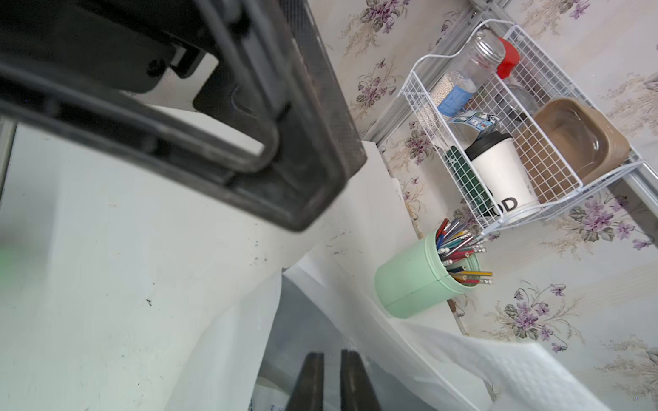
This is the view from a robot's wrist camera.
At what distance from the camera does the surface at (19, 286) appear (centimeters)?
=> 30.5
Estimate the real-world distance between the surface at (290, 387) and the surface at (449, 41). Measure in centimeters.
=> 69.2
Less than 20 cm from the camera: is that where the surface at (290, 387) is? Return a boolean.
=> false
